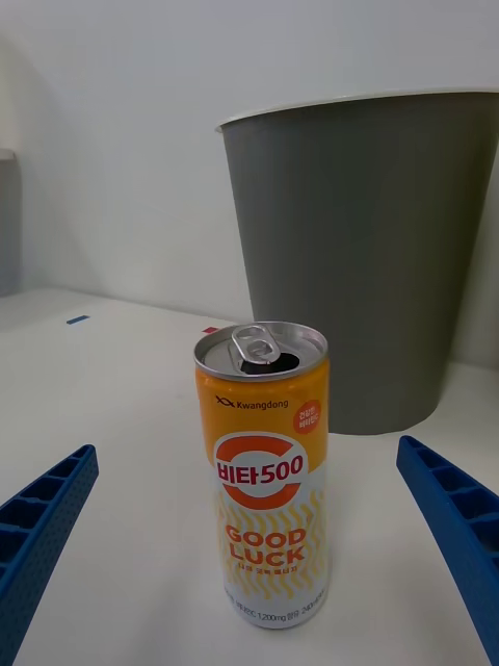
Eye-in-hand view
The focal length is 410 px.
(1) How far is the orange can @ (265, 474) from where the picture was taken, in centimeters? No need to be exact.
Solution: 15 cm.
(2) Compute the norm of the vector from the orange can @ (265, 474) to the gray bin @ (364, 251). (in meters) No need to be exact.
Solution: 0.16 m.
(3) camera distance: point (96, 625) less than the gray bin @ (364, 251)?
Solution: Yes.
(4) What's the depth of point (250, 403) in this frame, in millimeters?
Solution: 139 mm.
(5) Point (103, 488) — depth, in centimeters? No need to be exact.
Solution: 28 cm.
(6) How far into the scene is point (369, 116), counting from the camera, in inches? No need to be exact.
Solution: 9 in.
